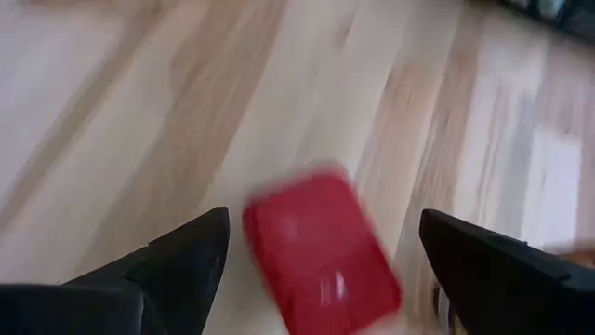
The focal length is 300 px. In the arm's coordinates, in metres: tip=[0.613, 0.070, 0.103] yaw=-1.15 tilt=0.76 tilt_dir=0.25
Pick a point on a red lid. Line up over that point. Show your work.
Red lid: at (320, 250)
Where the gripper would land: (323, 225)
Gap right in the picture ≈ -0.001 m
Gap up in the picture ≈ -0.009 m
Picture right, in the arm's axes = (cos(yaw), sin(yaw)) = (cos(-1.15), sin(-1.15)) = (0.408, -0.913)
Picture up, in the arm's axes = (-sin(yaw), cos(yaw)) = (0.913, 0.408)
Move = gap right * picture right + gap up * picture up = -0.001 * (0.408, -0.913) + (-0.009) * (0.913, 0.408) = (-0.009, -0.003) m
Target = tip + move = (0.613, 0.070) + (-0.009, -0.003) = (0.604, 0.067) m
Length of the move = sqrt((-0.009)^2 + (-0.003)^2) = 0.009 m
Lined up to begin with (within 0.02 m)? 0.009 < 0.02, so yes
